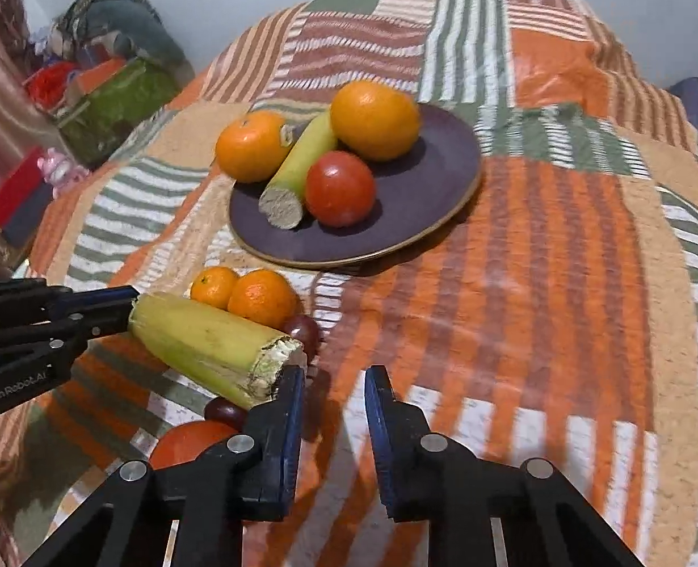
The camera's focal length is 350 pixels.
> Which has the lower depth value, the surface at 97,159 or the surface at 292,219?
surface at 292,219
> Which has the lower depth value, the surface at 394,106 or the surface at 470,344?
surface at 470,344
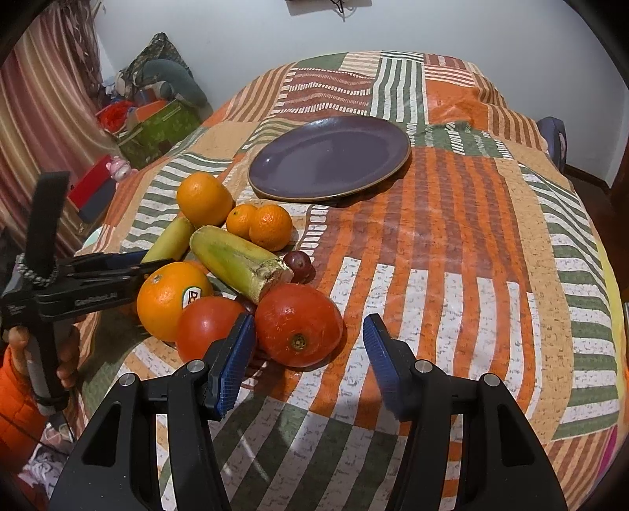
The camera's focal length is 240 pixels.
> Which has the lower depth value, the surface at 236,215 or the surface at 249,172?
surface at 236,215
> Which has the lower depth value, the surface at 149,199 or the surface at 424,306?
surface at 424,306
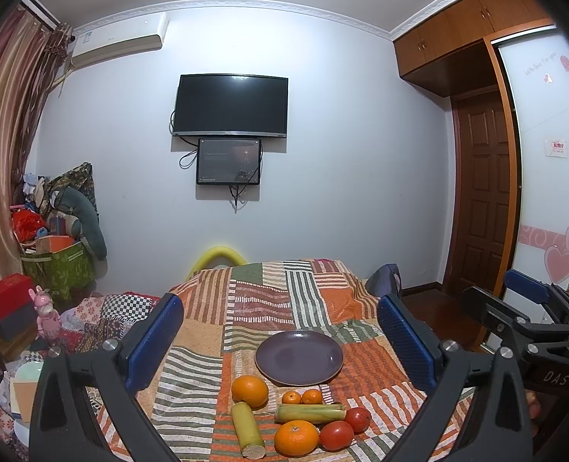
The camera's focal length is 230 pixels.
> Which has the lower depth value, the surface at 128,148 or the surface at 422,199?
surface at 128,148
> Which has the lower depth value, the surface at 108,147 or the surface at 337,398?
surface at 337,398
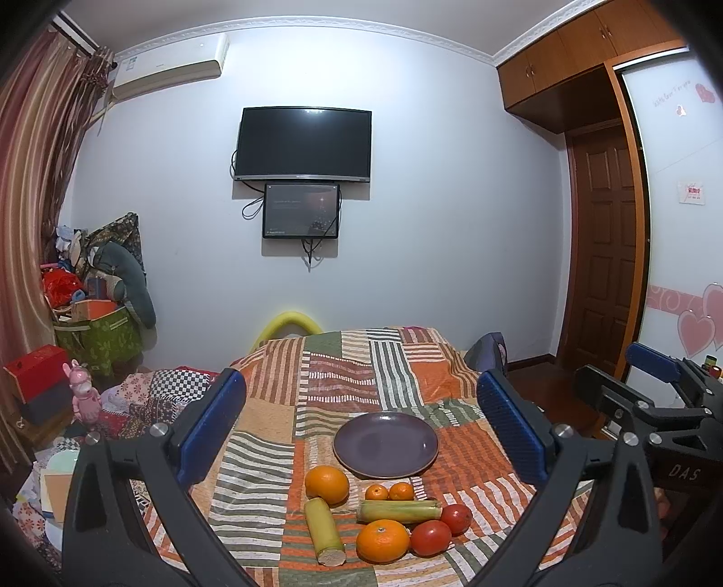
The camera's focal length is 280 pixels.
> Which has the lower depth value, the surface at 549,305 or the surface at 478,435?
surface at 478,435
